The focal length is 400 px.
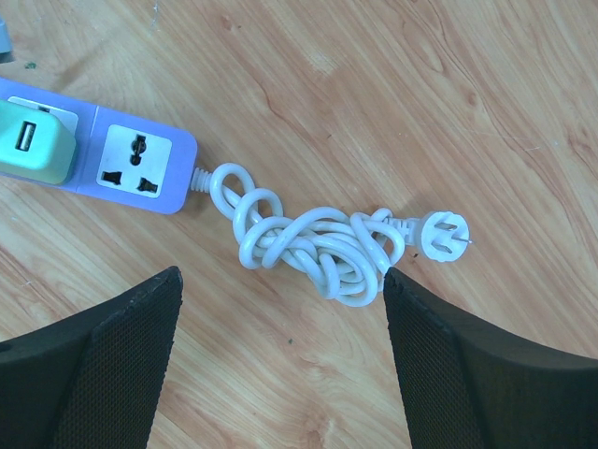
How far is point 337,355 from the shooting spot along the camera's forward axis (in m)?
0.290

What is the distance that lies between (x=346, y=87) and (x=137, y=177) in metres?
0.149

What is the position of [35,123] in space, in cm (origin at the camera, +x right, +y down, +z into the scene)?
(-11.1, -4.3, 16.7)

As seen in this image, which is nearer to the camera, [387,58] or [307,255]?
[307,255]

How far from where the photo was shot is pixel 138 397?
10.7 cm

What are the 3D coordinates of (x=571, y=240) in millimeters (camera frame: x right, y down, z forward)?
(224, 13, 328)

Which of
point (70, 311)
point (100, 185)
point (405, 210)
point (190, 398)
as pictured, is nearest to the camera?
point (100, 185)

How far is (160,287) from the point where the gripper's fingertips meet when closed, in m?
0.045

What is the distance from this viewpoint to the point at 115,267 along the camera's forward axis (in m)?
0.251

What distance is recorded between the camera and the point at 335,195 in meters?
0.279

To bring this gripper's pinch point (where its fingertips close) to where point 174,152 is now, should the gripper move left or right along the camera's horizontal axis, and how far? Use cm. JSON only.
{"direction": "left", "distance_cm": 6.3}

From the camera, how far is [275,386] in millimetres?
282

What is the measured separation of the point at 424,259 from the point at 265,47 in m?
0.186

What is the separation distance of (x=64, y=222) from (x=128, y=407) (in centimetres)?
17.9

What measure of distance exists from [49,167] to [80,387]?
0.127 meters

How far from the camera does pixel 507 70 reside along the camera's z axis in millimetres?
300

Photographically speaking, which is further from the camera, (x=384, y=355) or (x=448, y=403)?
(x=384, y=355)

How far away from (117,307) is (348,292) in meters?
0.176

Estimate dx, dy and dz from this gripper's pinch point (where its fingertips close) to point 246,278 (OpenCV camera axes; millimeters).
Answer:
(-29, 17, 121)

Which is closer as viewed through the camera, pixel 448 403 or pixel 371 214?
pixel 448 403

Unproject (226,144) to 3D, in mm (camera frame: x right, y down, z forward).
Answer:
(-47, -52, 259)

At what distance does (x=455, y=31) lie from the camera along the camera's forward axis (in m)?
0.288

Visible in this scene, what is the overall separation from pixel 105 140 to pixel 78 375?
168mm

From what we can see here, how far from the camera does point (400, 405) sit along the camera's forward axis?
0.306 meters

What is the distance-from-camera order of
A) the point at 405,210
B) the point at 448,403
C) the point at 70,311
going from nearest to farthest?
the point at 448,403, the point at 70,311, the point at 405,210

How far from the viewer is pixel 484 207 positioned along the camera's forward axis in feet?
1.006

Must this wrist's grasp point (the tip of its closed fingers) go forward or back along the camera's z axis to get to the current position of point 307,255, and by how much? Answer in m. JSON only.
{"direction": "forward", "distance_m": 0.091}
